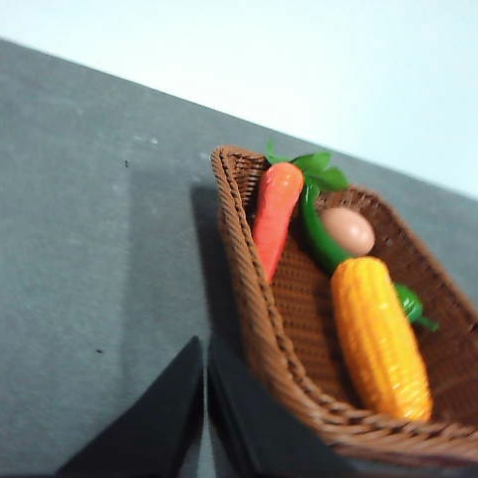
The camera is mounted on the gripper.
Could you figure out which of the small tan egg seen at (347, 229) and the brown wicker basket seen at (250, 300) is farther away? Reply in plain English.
Looking at the small tan egg seen at (347, 229) and the brown wicker basket seen at (250, 300), the one further back is the small tan egg.
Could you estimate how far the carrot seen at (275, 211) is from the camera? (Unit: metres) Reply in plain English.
From where the picture was taken, the carrot seen at (275, 211) is about 0.384 metres away.
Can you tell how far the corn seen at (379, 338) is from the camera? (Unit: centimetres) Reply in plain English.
The range from the camera to the corn seen at (379, 338) is 28.5 centimetres.
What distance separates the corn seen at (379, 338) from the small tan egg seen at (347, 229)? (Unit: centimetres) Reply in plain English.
Taking depth into account, the corn seen at (379, 338) and the small tan egg seen at (347, 229) are 16.2 centimetres apart.
